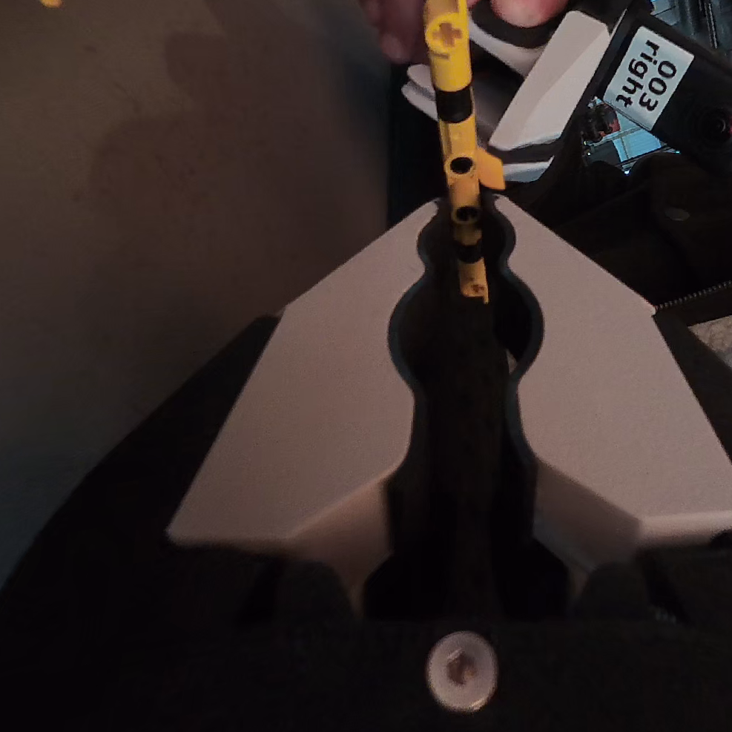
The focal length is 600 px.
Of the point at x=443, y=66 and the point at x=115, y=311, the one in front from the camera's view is the point at x=443, y=66.
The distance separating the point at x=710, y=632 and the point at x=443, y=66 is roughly 9.1 cm.
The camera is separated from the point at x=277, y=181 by 19.6 cm.
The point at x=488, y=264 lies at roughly 12.7 cm from the camera.
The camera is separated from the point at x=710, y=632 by 5.6 cm.
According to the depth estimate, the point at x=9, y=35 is 12.3 cm from the camera.
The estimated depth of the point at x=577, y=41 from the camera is 15.6 cm.
